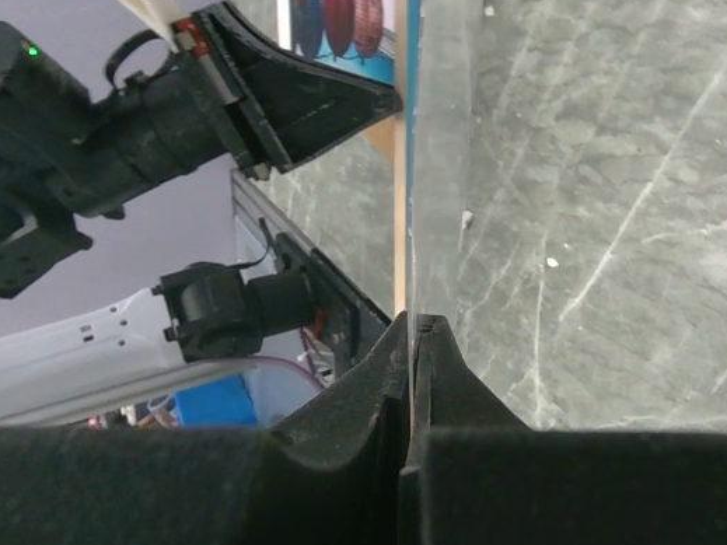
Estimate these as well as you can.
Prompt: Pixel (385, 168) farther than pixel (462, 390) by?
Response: about 37.7 cm

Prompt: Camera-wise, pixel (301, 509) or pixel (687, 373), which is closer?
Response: pixel (301, 509)

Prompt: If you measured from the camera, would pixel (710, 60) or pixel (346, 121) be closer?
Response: pixel (710, 60)

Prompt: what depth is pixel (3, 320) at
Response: about 83.0 cm

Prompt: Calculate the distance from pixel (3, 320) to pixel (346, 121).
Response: about 64.7 cm

